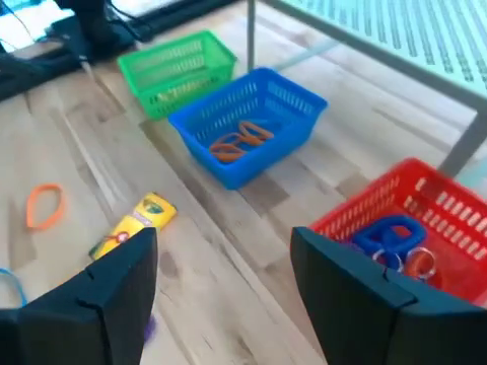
the blue basket at (x=264, y=99) left-right offset from the fingertips - Right by 7.8 centimetres
the red basket at (x=471, y=229) left-right offset from the fingertips - Right by 22.7 centimetres
TCP approach offset of the red basket at (x=471, y=229) - 15.6 centimetres
